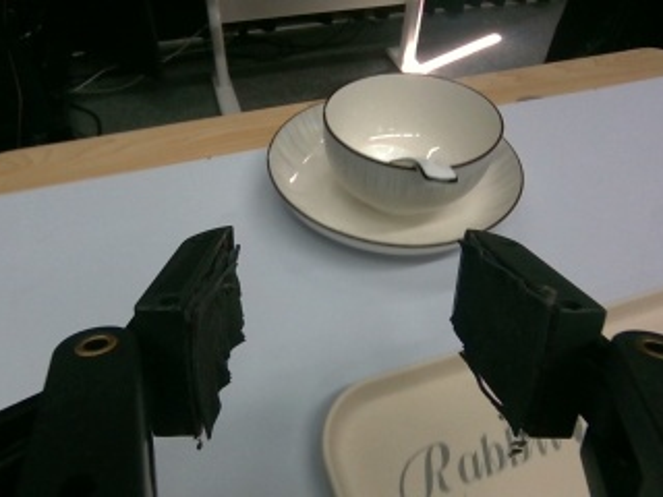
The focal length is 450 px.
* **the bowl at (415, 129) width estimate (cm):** 10.8
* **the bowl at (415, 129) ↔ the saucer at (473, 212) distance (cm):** 7.6
